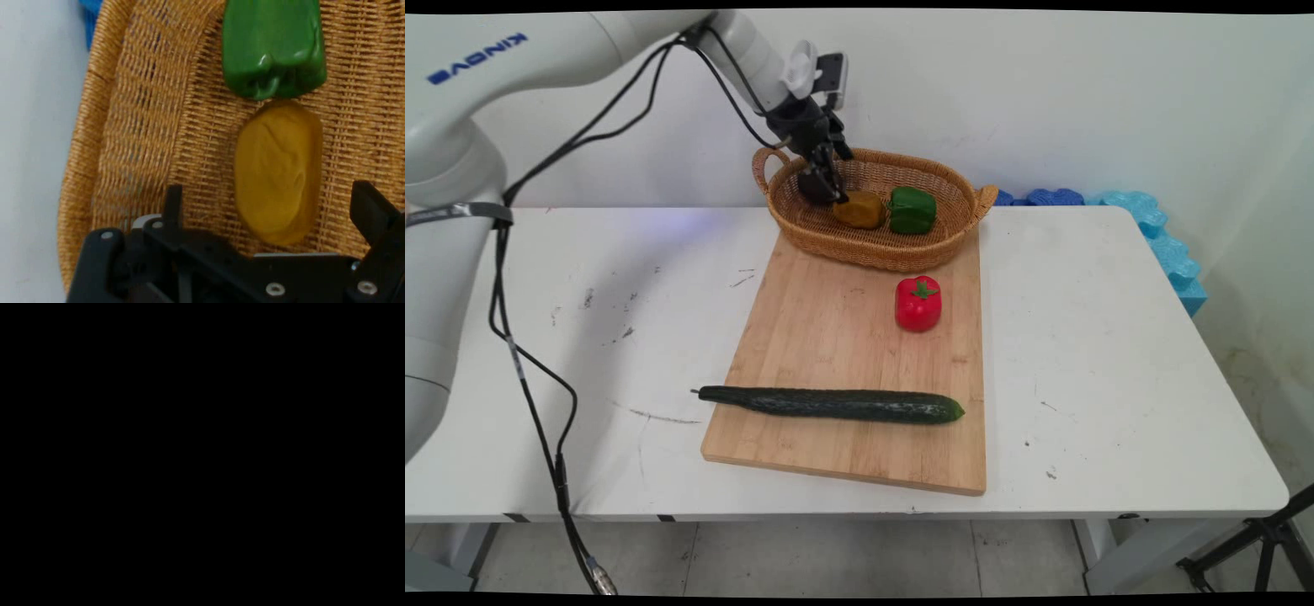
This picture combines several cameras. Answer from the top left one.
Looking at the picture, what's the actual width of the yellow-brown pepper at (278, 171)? around 5.4 centimeters
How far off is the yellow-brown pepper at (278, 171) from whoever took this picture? around 21.8 centimeters
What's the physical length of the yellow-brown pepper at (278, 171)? around 8.7 centimeters
